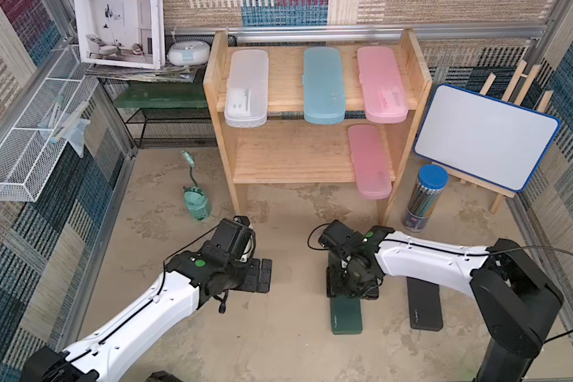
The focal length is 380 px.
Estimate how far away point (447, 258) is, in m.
0.541
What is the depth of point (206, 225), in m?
1.038
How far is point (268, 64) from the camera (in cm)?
76.2
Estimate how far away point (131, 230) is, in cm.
103.2
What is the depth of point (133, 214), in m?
1.072
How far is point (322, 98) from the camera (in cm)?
67.7
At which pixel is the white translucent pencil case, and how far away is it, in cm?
(247, 87), 70.2 cm
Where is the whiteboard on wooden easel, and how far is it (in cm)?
(450, 137), 96.7 cm
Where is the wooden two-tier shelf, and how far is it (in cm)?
(305, 115), 66.2 cm
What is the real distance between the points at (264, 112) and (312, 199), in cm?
48.2
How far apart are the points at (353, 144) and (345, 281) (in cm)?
32.4
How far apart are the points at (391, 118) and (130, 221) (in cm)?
77.5
